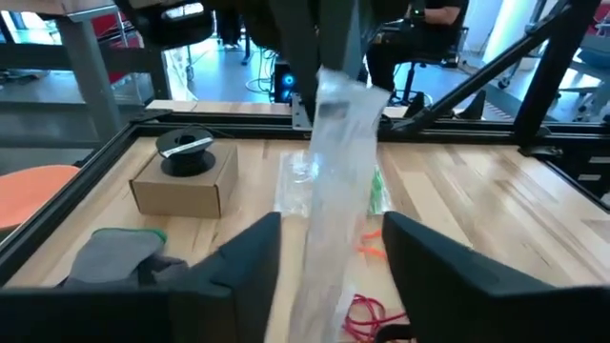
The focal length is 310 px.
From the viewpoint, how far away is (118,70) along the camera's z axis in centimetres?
154.0

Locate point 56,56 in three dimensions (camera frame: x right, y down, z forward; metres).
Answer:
(-1.180, -0.555, 1.440)

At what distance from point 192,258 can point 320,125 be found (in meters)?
0.300

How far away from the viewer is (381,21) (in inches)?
5.17

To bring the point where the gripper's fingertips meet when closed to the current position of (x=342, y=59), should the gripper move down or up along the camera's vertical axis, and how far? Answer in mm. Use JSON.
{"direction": "up", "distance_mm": 50}

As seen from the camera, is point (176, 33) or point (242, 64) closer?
point (176, 33)

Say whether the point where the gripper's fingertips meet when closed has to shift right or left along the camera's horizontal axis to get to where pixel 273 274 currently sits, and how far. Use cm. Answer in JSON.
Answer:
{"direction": "left", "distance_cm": 2.0}

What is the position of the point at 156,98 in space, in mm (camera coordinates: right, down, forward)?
(-793, -399, 1619)

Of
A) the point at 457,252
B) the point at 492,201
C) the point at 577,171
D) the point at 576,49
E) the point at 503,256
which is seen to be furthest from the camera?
the point at 577,171

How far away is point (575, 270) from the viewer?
0.341m

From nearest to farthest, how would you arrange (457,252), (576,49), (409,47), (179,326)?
(179,326) → (457,252) → (576,49) → (409,47)

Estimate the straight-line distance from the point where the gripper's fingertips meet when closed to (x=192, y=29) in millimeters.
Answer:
125

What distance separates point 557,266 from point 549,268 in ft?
0.038

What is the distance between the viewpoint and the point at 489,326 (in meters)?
0.054

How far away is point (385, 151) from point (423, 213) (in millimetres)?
170

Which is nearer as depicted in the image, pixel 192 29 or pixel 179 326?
pixel 179 326

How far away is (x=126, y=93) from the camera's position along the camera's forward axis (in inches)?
75.26

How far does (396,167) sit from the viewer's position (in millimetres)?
511

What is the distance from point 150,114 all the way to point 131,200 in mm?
239

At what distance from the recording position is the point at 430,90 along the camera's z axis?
2997 mm

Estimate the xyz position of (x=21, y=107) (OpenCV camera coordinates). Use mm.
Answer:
(-1511, -355, 1617)

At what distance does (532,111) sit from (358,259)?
0.464 m

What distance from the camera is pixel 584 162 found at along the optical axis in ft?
2.003

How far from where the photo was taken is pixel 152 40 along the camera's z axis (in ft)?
0.505

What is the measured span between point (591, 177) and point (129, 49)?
5.891 ft

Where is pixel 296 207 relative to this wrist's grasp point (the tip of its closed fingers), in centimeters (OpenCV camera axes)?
(-2.4, 2.5, 30.4)

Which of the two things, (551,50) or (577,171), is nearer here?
(551,50)
